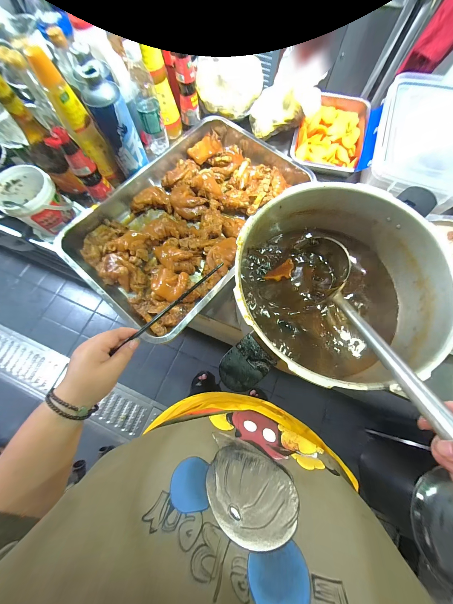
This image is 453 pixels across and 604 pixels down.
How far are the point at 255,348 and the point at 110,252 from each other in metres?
0.442

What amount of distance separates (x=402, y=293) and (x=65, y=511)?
0.556 m

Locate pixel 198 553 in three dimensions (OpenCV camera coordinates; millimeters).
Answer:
(-17, 157, 130)

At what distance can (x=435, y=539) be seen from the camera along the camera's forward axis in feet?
2.617

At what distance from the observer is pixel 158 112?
21.93 inches

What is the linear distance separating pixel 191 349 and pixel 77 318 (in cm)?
76.3

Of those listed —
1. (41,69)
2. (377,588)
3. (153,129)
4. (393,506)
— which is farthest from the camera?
(393,506)

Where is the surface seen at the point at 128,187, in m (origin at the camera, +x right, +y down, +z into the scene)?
(-0.262, -0.305, 0.557)

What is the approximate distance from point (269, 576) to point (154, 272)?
50.0 centimetres

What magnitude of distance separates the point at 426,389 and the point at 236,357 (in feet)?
0.717

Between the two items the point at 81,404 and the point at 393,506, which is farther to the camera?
the point at 393,506

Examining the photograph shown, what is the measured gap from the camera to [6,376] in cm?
126.3

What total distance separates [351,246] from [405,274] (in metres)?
0.114

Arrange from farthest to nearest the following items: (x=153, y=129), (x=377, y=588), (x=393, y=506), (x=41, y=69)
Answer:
(x=393, y=506) → (x=153, y=129) → (x=41, y=69) → (x=377, y=588)

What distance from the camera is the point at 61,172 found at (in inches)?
21.20

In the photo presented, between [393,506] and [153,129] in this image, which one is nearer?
[153,129]

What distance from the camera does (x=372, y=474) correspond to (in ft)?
3.628

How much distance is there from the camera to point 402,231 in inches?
14.69

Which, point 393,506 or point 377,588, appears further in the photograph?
point 393,506

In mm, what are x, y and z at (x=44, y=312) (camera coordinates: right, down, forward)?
(-1127, 67, 1291)

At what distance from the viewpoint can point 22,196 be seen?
1.709ft

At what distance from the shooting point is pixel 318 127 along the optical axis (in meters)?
0.600

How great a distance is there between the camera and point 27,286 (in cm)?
130.3
